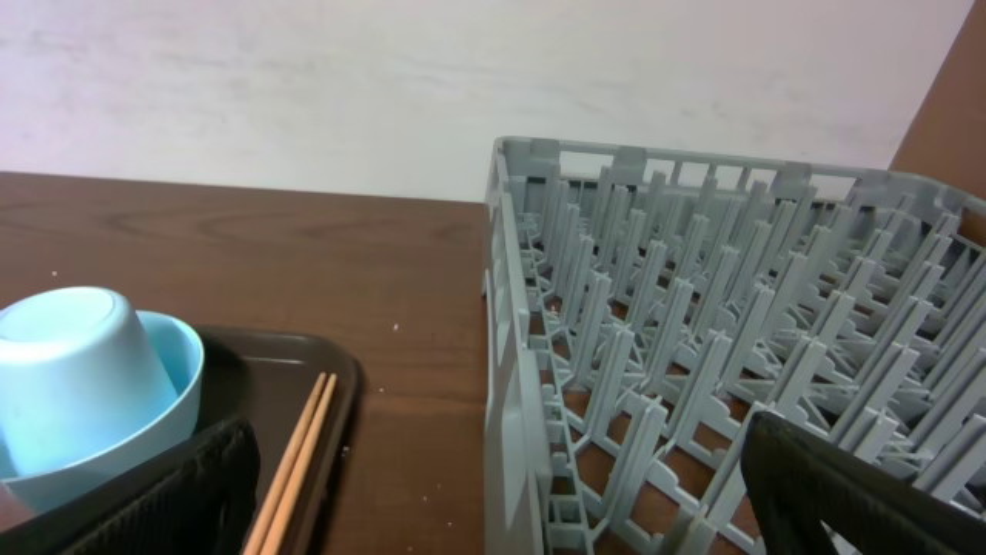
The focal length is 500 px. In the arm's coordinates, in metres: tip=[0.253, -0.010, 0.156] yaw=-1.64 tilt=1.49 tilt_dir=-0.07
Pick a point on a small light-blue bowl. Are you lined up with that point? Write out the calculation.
Small light-blue bowl: pixel (46, 491)
Going straight down, the gripper lands: below the picture
Gap right in the picture ≈ -0.179 m
Gap up in the picture ≈ 0.071 m
Picture right, in the arm's axes = (cos(yaw), sin(yaw)) = (cos(-1.64), sin(-1.64)) = (-0.069, -0.998)
Picture up, in the arm's axes = (-sin(yaw), cos(yaw)) = (0.998, -0.069)
Move = gap right × picture right + gap up × picture up = -0.179 × (-0.069, -0.998) + 0.071 × (0.998, -0.069) = (0.083, 0.174) m
Target = tip + move = (0.253, -0.010) + (0.083, 0.174) = (0.336, 0.164) m
Distance to move = √(0.083² + 0.174²) = 0.193 m
Lined up (within 0.02 m)? 0.193 ≥ 0.02, so no
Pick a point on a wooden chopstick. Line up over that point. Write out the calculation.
Wooden chopstick: pixel (268, 507)
Going straight down, the gripper lands: below the picture
Gap right in the picture ≈ -0.100 m
Gap up in the picture ≈ 0.091 m
Picture right, in the arm's axes = (cos(yaw), sin(yaw)) = (cos(-1.64), sin(-1.64)) = (-0.069, -0.998)
Picture up, in the arm's axes = (-sin(yaw), cos(yaw)) = (0.998, -0.069)
Move = gap right × picture right + gap up × picture up = -0.100 × (-0.069, -0.998) + 0.091 × (0.998, -0.069) = (0.098, 0.094) m
Target = tip + move = (0.253, -0.010) + (0.098, 0.094) = (0.351, 0.084) m
Distance to move = √(0.098² + 0.094²) = 0.136 m
Lined up already (within 0.02 m)? 0.136 ≥ 0.02, so no
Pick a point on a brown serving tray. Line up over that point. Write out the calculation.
Brown serving tray: pixel (265, 364)
Going straight down, the gripper lands: below the picture
Gap right in the picture ≈ -0.144 m
Gap up in the picture ≈ 0.202 m
Picture right, in the arm's axes = (cos(yaw), sin(yaw)) = (cos(-1.64), sin(-1.64)) = (-0.069, -0.998)
Picture up, in the arm's axes = (-sin(yaw), cos(yaw)) = (0.998, -0.069)
Move = gap right × picture right + gap up × picture up = -0.144 × (-0.069, -0.998) + 0.202 × (0.998, -0.069) = (0.212, 0.130) m
Target = tip + move = (0.253, -0.010) + (0.212, 0.130) = (0.465, 0.120) m
Distance to move = √(0.212² + 0.130²) = 0.249 m
Lined up already (within 0.02 m)? 0.249 ≥ 0.02, so no
